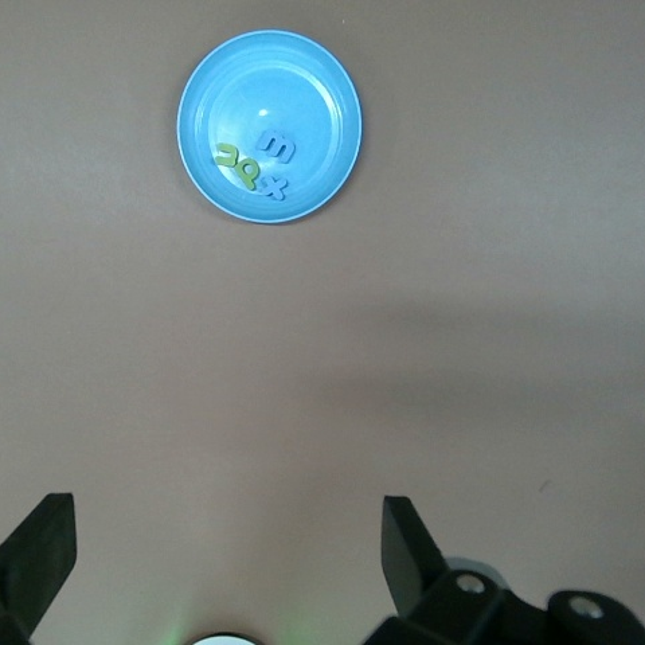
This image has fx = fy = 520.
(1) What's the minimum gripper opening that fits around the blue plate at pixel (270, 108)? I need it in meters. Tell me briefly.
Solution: The true width of the blue plate at pixel (270, 108) is 0.198 m.
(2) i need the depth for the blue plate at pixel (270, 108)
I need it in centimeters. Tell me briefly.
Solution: Looking through the camera, the blue plate at pixel (270, 108) is about 57.3 cm away.
